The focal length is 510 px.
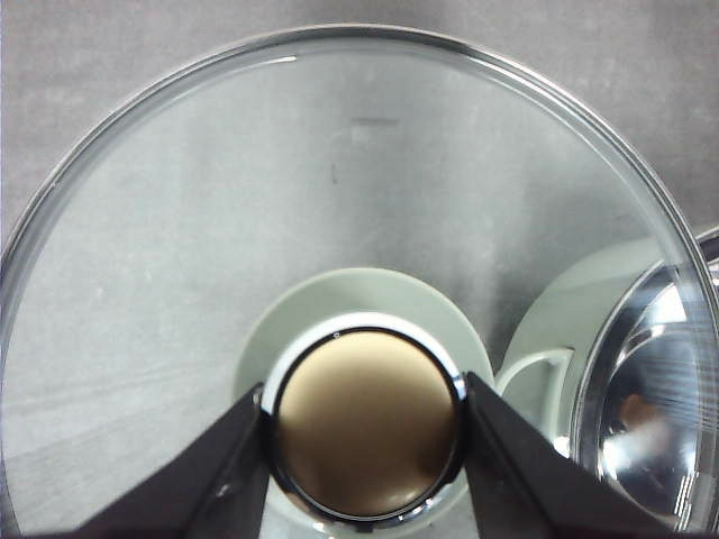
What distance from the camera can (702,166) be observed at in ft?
1.310

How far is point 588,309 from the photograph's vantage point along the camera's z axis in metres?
0.282

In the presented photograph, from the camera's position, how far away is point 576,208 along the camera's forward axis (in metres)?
0.396

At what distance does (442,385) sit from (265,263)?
293 millimetres

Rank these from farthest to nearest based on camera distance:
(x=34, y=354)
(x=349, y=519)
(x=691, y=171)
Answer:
1. (x=691, y=171)
2. (x=34, y=354)
3. (x=349, y=519)

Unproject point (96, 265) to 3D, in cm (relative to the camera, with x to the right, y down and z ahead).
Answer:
(-20.6, -0.2, 38.1)

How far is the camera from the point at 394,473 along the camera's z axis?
4.21 inches

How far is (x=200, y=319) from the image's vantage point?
37.8cm

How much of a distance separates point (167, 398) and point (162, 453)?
0.038 metres

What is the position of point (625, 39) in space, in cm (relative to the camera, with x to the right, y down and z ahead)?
(20.2, -18.4, 41.2)

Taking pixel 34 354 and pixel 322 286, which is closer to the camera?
pixel 322 286

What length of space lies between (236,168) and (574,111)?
28.1 centimetres

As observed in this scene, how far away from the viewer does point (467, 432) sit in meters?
0.111

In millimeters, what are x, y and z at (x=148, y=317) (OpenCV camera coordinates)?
(-166, 36, 377)

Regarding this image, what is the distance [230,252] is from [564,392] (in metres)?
0.253

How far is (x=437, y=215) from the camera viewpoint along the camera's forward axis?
1.290 feet

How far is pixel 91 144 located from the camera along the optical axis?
0.520 feet

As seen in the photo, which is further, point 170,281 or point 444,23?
point 444,23

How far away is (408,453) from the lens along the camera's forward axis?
0.353ft

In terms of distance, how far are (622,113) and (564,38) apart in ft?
0.251

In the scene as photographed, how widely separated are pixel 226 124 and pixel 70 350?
20.4 cm

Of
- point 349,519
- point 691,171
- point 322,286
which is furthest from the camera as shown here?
point 691,171

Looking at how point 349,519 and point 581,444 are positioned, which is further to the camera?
point 581,444
